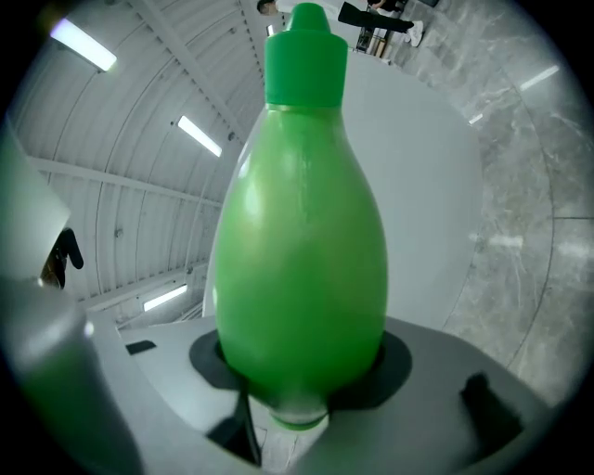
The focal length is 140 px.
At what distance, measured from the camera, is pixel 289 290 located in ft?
0.16

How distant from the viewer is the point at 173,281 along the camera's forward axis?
2523mm

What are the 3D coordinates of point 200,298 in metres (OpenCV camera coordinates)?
(-3.165, 1.947, 3.732)

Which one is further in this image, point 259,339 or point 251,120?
point 251,120

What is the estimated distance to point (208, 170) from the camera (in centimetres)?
267.8

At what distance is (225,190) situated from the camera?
362.5cm

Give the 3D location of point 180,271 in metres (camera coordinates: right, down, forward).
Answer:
(-2.716, 0.779, 2.606)

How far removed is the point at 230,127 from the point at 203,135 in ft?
4.16

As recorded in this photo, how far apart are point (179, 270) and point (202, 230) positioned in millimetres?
1145

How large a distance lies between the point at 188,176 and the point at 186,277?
2420 mm

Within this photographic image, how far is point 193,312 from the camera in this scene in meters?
3.03

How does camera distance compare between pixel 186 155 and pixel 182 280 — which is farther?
pixel 182 280

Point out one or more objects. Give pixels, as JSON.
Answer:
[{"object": "green cap", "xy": [305, 51]}]

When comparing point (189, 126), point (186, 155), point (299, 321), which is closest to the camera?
point (299, 321)

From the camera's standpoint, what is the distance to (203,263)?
3.38 meters

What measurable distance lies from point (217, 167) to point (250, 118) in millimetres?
1708

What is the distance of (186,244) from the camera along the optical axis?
2757 mm

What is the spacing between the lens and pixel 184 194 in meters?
2.12
